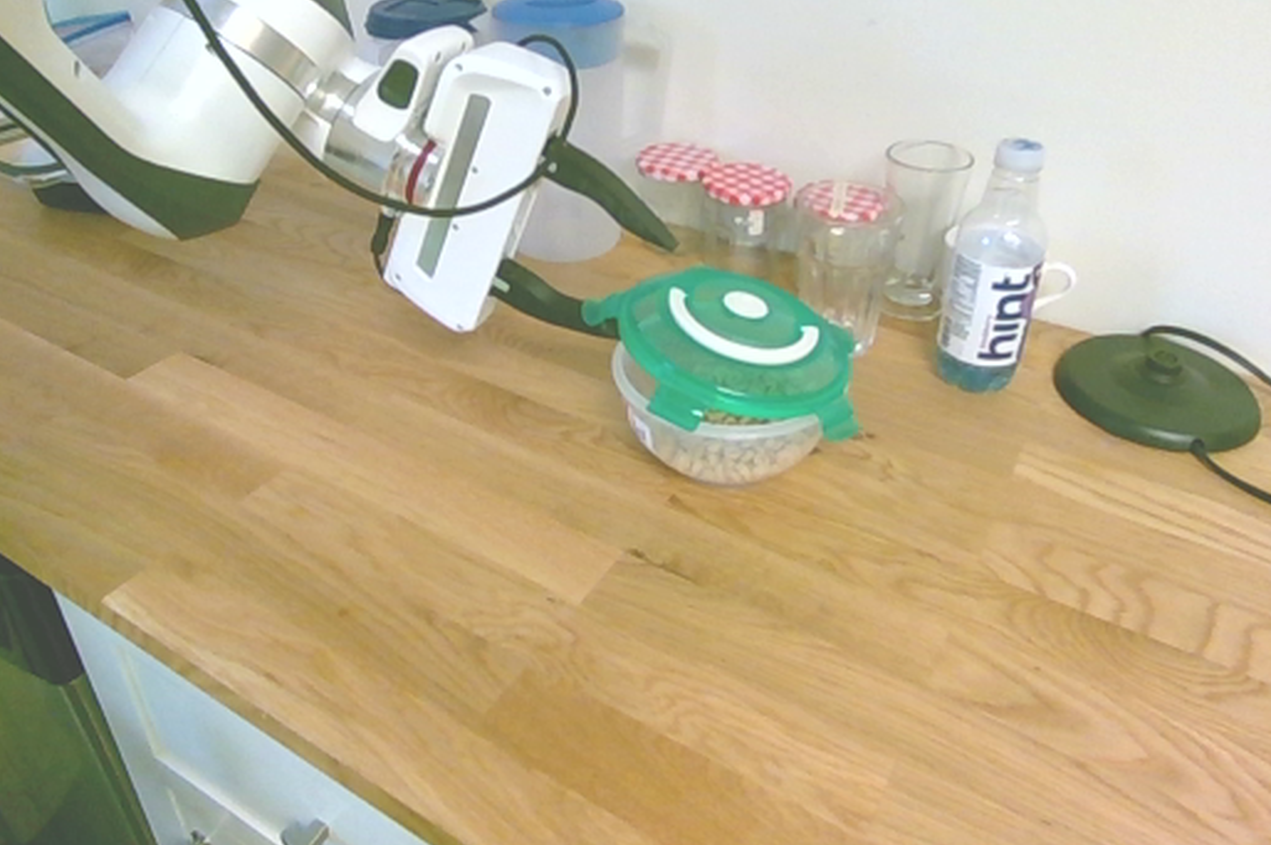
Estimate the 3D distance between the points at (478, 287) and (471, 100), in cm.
13.0
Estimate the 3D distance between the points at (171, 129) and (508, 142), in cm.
18.7
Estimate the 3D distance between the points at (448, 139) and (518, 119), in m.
0.054
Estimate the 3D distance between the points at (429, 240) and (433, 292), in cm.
3.8
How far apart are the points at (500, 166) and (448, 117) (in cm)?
4.4
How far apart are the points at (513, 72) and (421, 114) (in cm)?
6.8
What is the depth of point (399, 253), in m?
0.662
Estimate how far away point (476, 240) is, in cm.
63.6
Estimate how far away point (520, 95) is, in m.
0.579
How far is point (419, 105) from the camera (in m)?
0.597
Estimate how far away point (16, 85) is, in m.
0.419
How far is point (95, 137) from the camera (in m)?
0.467
